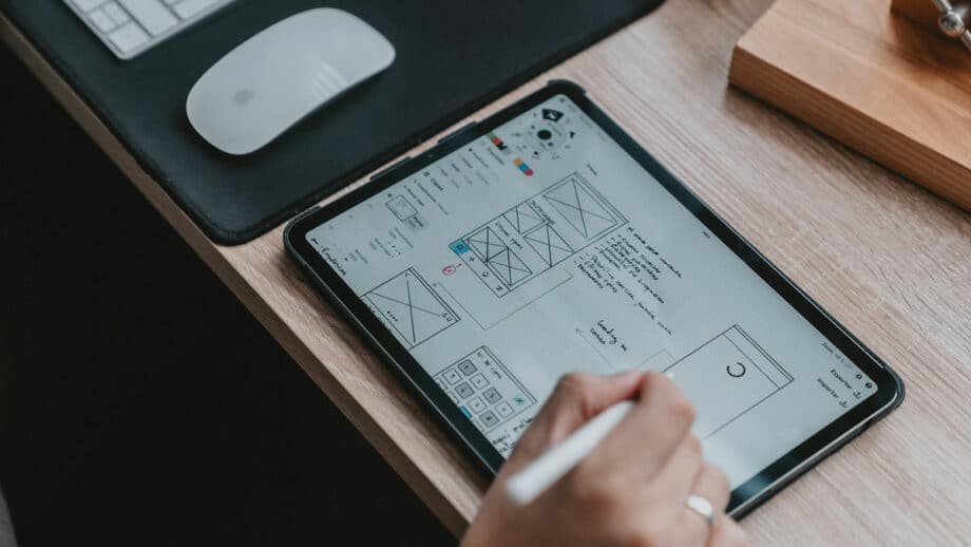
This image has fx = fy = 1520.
Operator: I want to know how far the spot at (613, 101) is from the camera. (in cm) Roughly is fine. Reply in plain English.
Robot: That's 81 centimetres.
Operator: distance camera the white mouse at (283, 77)
(in cm) Roughly is fine. Reply in plain English.
Robot: Close to 80 centimetres.
Operator: From this vantage point, how far off is the stylus (cm)? Roughly is fine. Reply in plain English.
Robot: Looks like 59 centimetres.
